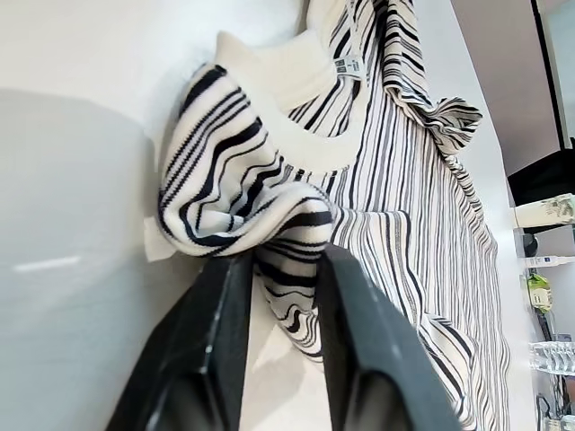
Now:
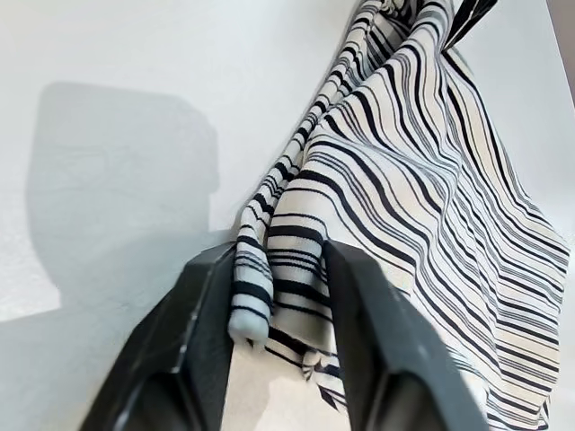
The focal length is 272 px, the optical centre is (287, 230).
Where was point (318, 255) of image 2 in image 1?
moved
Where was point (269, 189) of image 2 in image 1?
moved
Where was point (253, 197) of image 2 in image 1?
moved
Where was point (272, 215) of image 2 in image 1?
moved
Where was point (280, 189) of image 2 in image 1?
moved
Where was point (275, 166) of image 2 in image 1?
moved
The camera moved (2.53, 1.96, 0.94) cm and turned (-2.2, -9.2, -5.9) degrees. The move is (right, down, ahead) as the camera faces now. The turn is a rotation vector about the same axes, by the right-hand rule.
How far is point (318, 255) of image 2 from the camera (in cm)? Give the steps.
Match in image 1: it moved, so can't triangulate
Estimated depth ≈ 9.8 cm
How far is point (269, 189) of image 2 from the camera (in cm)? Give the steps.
Match in image 1: it moved, so can't triangulate
Estimated depth ≈ 11.1 cm
